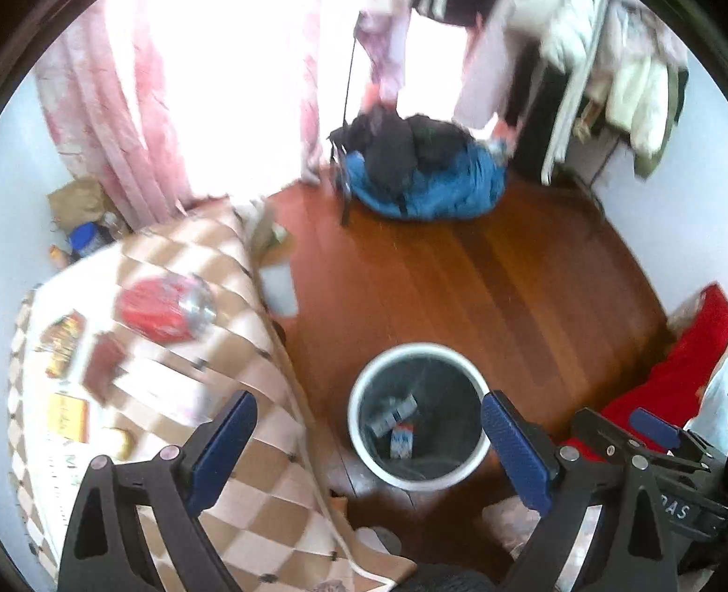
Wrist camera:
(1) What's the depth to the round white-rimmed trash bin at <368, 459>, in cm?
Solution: The round white-rimmed trash bin at <368, 459> sits about 38.8 cm away.
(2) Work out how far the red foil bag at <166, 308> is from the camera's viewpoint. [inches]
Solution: Roughly 9.8 in.
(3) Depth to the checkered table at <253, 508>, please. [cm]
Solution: Approximately 20.8 cm.
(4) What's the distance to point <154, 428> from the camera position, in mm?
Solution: 233 mm, roughly.
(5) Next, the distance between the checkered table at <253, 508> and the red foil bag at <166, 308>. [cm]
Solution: I get 22.1 cm.
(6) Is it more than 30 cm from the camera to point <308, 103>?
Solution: yes
